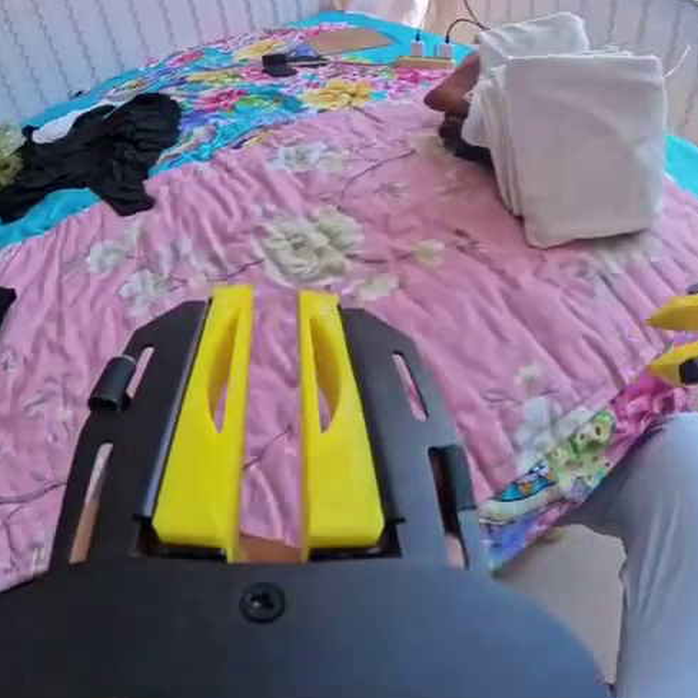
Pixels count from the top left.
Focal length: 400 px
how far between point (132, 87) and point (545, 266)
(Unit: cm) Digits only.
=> 195.3
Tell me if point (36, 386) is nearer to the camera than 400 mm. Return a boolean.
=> False
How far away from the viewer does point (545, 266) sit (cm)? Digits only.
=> 71.1
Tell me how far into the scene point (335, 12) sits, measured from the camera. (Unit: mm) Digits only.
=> 2060
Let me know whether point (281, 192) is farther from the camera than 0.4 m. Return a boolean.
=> True
